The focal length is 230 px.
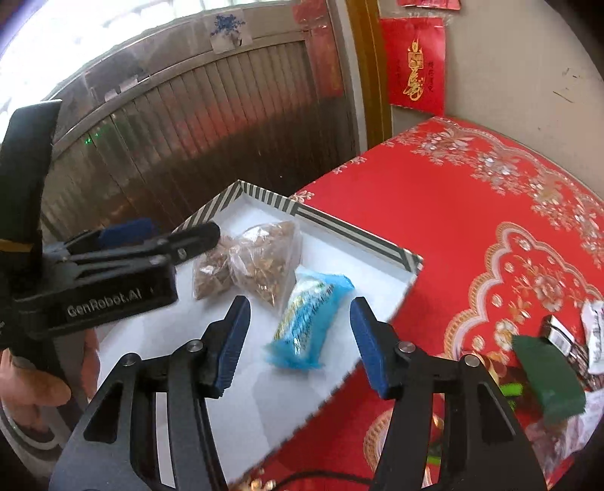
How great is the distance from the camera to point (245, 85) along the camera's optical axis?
1.124ft

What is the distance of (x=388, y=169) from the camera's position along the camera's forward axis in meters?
0.285

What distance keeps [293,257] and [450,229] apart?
16.1 centimetres

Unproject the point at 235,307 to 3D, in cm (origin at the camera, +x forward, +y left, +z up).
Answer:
(10.6, 3.1, -2.9)

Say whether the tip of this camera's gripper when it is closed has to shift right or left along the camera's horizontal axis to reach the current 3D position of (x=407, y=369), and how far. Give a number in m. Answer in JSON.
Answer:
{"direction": "right", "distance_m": 0.036}

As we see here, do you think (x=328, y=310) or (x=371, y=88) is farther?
(x=371, y=88)

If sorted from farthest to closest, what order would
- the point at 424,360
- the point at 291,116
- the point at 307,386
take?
the point at 291,116 > the point at 307,386 > the point at 424,360

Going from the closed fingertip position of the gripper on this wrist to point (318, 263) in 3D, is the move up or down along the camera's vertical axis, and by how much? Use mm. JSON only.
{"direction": "up", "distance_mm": 22}

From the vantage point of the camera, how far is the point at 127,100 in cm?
22.6

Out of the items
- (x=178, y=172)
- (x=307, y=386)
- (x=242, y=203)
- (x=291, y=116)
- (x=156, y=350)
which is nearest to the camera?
(x=307, y=386)

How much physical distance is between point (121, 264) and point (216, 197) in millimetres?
190

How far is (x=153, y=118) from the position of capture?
276 mm

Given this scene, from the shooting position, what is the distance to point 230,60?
29.6 cm

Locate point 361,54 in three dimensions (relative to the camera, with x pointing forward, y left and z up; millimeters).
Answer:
(400, -150, 462)

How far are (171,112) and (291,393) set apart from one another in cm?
40.9

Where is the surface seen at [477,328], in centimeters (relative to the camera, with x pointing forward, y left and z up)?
(13.3, -13.9, -6.3)

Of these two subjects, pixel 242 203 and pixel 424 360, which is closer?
pixel 424 360

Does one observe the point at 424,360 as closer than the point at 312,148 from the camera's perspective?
Yes

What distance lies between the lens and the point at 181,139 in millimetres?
330

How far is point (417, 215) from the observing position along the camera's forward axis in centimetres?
22.2

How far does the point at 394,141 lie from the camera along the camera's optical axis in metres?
0.336

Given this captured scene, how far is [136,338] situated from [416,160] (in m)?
0.420

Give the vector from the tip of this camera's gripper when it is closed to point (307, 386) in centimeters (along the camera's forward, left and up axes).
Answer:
(1.1, -0.4, -5.9)

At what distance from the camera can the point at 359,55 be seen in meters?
0.401

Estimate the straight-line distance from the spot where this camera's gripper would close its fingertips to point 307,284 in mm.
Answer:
37

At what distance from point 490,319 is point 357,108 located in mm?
569

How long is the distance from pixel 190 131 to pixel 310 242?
0.976 ft
